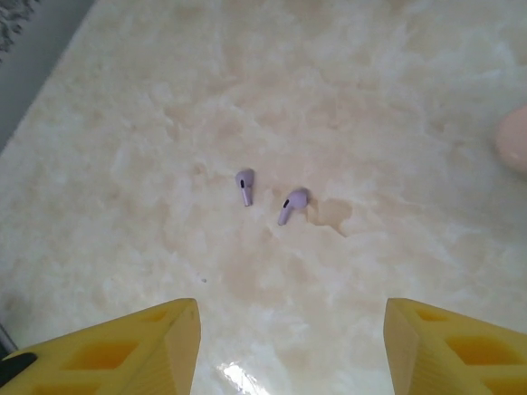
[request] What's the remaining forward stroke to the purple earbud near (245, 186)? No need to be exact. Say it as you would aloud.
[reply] twenty-two centimetres
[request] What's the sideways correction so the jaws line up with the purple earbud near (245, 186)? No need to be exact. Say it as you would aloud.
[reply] left: four centimetres
